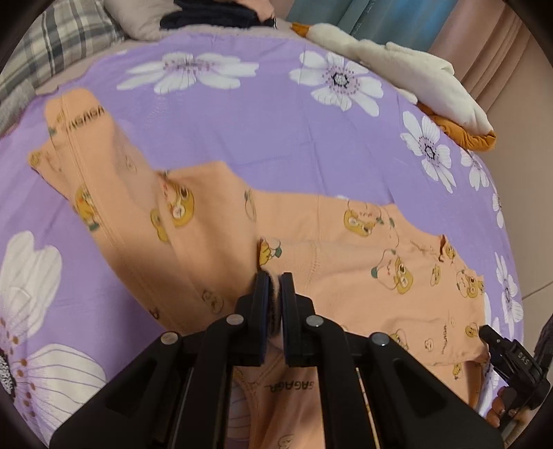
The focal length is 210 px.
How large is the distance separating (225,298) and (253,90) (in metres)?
0.305

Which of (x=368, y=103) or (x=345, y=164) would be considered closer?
(x=345, y=164)

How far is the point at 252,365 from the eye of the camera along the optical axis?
0.059 metres

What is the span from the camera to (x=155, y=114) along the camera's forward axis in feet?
0.607

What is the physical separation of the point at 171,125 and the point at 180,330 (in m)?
0.195

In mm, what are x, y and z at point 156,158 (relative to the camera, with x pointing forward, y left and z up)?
(155, 104, 58)

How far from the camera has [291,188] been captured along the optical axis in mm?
188

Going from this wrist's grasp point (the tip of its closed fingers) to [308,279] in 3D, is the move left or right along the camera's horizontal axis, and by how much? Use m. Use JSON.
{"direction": "right", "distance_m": 0.019}

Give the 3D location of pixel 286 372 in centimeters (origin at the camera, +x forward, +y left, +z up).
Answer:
(9.4, -0.5, -7.8)

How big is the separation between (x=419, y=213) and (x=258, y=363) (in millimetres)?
286

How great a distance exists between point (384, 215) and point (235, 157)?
16.0cm

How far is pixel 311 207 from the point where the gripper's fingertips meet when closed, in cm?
7.4

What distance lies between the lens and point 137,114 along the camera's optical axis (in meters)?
0.177

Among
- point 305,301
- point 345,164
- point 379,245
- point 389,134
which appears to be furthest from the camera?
point 389,134

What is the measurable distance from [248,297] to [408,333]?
141 mm

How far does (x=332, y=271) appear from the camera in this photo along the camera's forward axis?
13.5 cm

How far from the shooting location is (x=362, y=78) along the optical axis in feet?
1.319

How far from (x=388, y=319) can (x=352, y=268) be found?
0.175 ft

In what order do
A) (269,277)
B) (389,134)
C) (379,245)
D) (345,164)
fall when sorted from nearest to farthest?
(269,277) → (379,245) → (345,164) → (389,134)

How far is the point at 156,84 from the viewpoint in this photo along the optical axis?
0.724ft

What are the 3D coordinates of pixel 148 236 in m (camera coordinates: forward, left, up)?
(0.080, 0.056, -0.005)

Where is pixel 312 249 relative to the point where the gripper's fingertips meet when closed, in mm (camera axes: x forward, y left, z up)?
(6, -23, 19)

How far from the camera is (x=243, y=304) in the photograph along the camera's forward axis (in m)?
0.086

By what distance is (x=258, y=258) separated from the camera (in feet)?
0.419

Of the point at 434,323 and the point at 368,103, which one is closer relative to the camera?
the point at 434,323

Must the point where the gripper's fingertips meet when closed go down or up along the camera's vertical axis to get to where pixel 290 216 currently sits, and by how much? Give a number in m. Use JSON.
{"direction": "up", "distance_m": 0.042}

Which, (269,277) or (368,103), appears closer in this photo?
(269,277)
